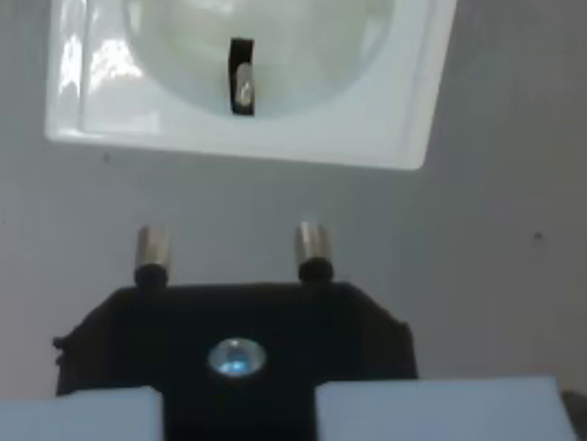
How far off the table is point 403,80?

It's 0.051m up.

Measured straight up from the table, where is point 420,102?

It's 0.051m up.

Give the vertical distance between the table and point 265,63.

Its height is 0.039m.

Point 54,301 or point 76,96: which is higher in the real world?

It's point 76,96.

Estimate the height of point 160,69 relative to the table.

Its height is 0.049m.

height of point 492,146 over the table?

It's 0.000m up.

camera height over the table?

The camera is at 0.227m.

